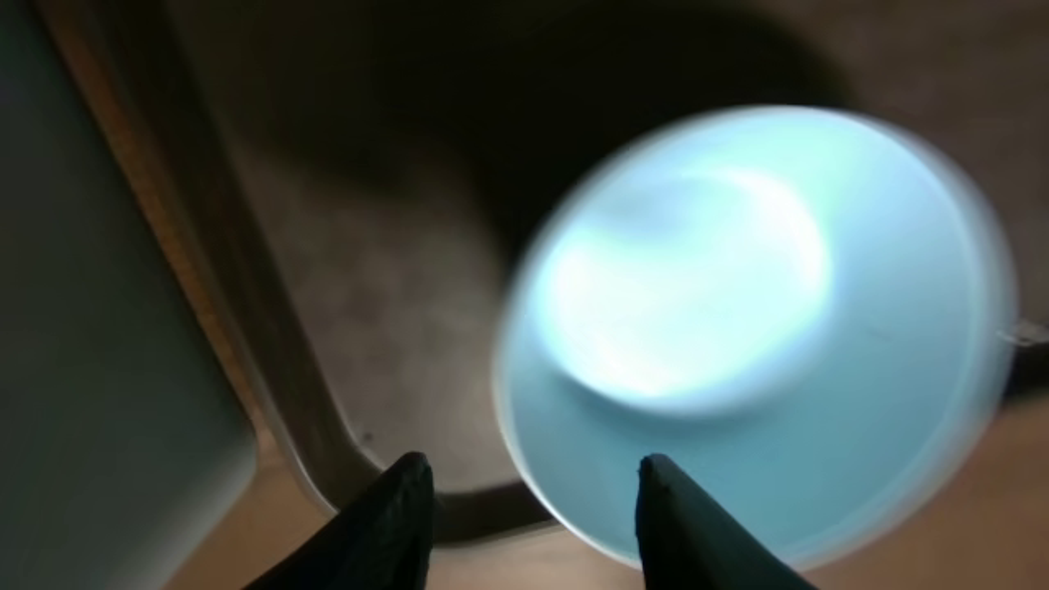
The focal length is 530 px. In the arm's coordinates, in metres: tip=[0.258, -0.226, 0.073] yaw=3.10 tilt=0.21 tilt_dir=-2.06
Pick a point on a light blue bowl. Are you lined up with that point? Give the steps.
Light blue bowl: at (821, 458)
Where the gripper would land: (504, 351)
Offset right in the image ≈ 0.086 m
Offset up in the image ≈ -0.022 m
Image right, in the arm's axes = (cos(yaw), sin(yaw)) = (cos(3.10), sin(3.10)) = (-0.999, 0.042)
Image up, in the arm's axes = (-sin(yaw), cos(yaw)) = (-0.042, -0.999)
Move = offset right × image right + offset up × image up = 0.086 × (-0.999, 0.042) + (-0.022) × (-0.042, -0.999) = (-0.085, 0.026) m
Target = tip + move = (0.258, -0.226) + (-0.085, 0.026) = (0.173, -0.200) m
Length of the move = √((-0.085)² + 0.026²) = 0.089 m
Lined up (within 0.02 m)? 0.089 ≥ 0.02, so no
